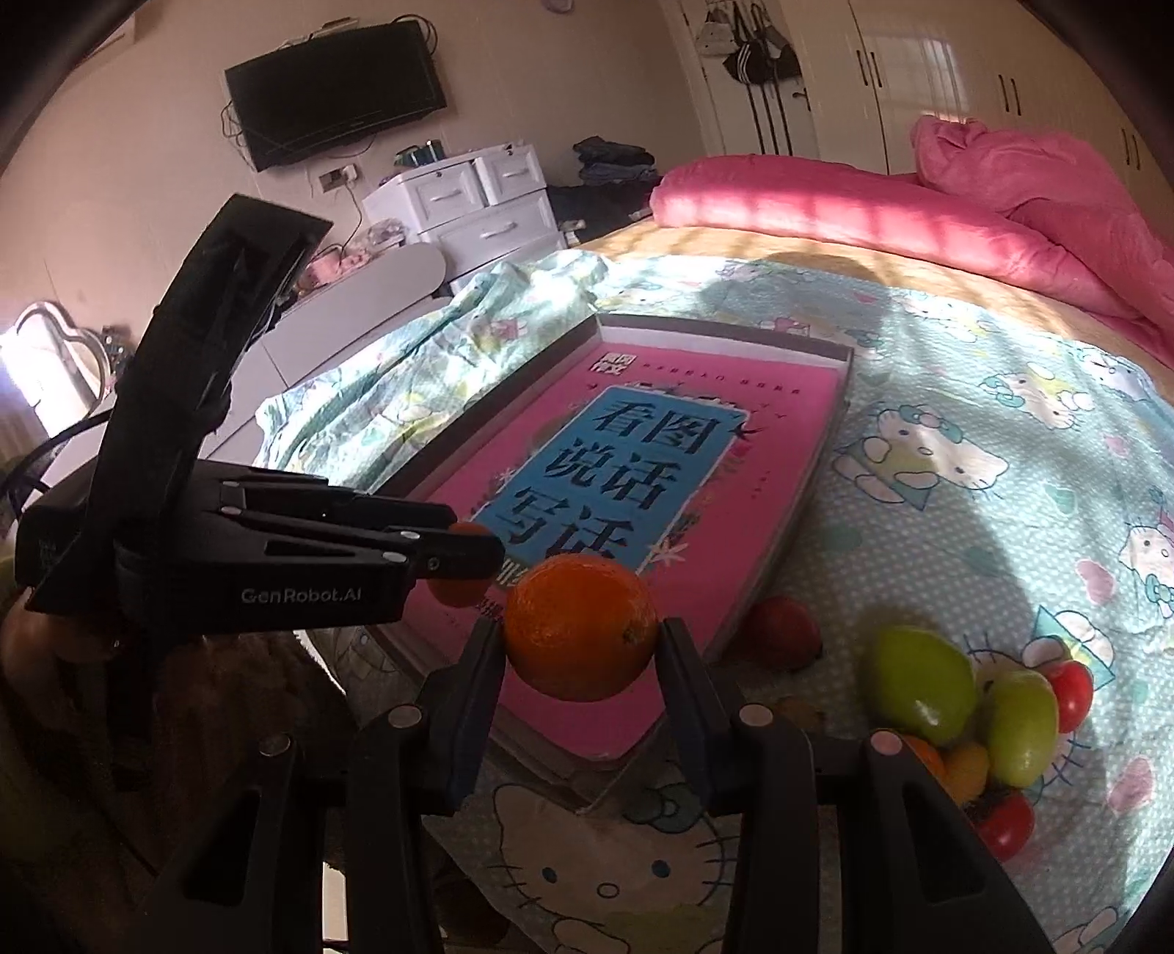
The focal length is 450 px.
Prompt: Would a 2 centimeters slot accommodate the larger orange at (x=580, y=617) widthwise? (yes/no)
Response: no

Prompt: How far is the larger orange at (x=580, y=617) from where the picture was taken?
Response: 10.2 centimeters

